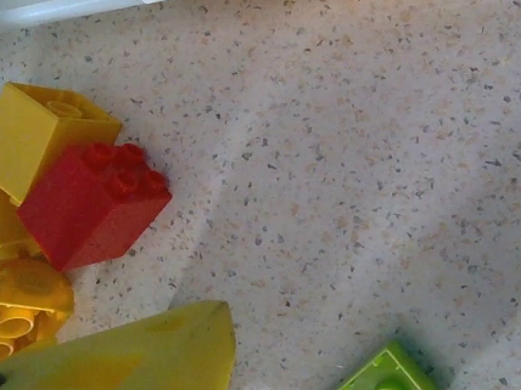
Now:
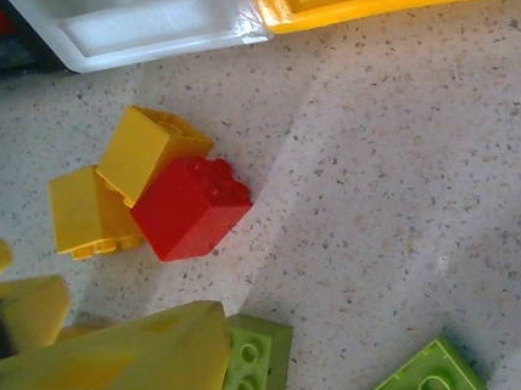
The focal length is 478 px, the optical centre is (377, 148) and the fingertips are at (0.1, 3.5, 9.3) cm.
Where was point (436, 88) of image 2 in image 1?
[380, 52]
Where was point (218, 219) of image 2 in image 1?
[129, 215]
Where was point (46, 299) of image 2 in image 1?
out of view
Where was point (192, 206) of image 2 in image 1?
[93, 202]
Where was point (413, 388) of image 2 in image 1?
out of view
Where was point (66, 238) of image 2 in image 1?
out of view
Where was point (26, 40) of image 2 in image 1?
out of view
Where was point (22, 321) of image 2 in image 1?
out of view
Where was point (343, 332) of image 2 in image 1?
[283, 339]
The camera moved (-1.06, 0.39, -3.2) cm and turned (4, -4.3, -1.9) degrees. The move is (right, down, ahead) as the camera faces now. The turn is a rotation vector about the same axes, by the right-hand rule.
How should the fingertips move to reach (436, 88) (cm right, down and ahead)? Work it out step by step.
Same point in image 1: (380, 52)
Lens distortion: small
Without the rotation = (380, 52) rotated by (-4, 4.3, 1.9) degrees = (418, 87)
Disparity in x = 418 − 436 = -18 px
Pixels from centre = 418 − 377 = 41 px
Depth = (focal length × move right − pixels from centre × move ahead) ÷ disparity = (478 × (-1.06) − 41 × (-3.2)) ÷ (-18) = (-506.68 − (-131.2)) ÷ (-18) = -375.48 ÷ (-18) = 20.9 cm
Right of the camera = (x − centre x) × depth ÷ focal length = (436 − 377) × 20.9 ÷ 478 = 2.6 cm
Down from the camera = (y − centre y) × depth ÷ focal length = (88 − 148) × 20.9 ÷ 478 = -2.6 cm
Offset = (right, down, depth) − fingertips = (2.6, -2.6, 20.9) − (0.1, 3.5, 9.3) = (2.5, -6.1, 11.6) cm
Between the fingers? no
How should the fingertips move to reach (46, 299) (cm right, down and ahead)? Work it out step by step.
Same point in image 1: out of view, so can't triangulate
Depth by eye ≈ 18.8 cm
Right of the camera ≈ -13.2 cm
Down from the camera ≈ 6.0 cm
Offset = (right, down, depth) − fingertips = (-13.2, 6.0, 18.8) − (0.1, 3.5, 9.3) = (-13.3, 2.5, 9.5) cm
Between the fingers? no
